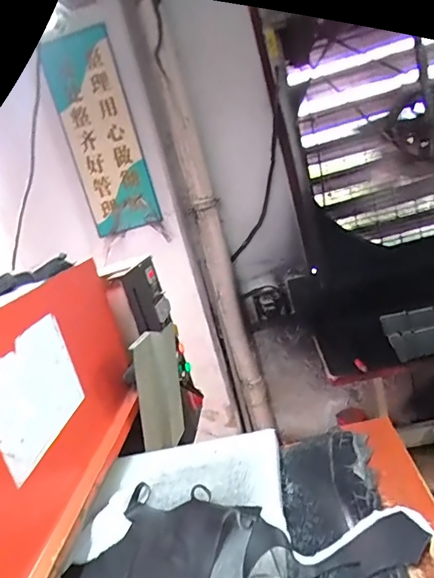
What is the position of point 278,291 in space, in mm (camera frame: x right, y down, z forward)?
(288, 10, 2106)

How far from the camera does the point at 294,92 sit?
147.6 cm

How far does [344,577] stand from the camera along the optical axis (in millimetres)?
569

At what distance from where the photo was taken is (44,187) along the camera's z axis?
171.6 centimetres

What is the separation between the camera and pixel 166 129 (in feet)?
5.497

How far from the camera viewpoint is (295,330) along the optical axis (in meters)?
2.200

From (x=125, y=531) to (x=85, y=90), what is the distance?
141.9 cm

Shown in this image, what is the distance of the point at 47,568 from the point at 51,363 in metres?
0.293

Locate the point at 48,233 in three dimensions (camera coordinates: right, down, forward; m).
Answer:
(-0.674, -0.220, 1.792)

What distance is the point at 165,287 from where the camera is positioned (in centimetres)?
195.3

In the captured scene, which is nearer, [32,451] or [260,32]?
[32,451]

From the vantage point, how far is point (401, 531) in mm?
589

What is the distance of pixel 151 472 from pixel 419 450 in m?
1.689

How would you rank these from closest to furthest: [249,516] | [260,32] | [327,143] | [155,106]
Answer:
[249,516] → [260,32] → [155,106] → [327,143]

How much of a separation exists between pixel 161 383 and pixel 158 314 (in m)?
0.232

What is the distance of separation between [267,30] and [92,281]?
1.012m

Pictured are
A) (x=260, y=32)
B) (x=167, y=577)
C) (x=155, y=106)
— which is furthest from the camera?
(x=155, y=106)

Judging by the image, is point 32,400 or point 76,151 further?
point 76,151

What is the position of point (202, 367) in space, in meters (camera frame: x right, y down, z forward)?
(-0.068, 0.370, 2.109)

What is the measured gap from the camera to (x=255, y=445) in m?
0.839

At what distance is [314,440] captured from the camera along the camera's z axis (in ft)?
2.675

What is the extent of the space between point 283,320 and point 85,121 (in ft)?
4.061

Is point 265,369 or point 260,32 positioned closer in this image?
point 260,32
